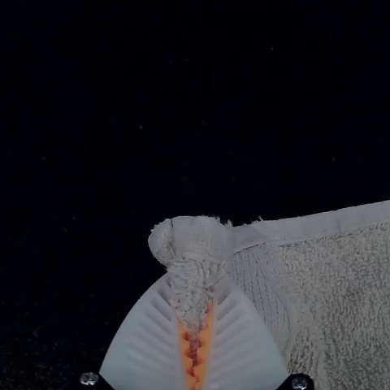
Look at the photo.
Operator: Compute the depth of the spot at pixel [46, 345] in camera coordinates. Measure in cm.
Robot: 14.2 centimeters
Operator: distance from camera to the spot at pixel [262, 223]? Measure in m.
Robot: 0.156 meters
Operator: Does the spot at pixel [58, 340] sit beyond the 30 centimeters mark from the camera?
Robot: no
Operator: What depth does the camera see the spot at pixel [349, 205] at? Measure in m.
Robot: 0.159 meters
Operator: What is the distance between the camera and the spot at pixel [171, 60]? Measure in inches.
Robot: 7.6 inches
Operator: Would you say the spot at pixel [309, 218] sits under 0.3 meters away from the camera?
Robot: yes
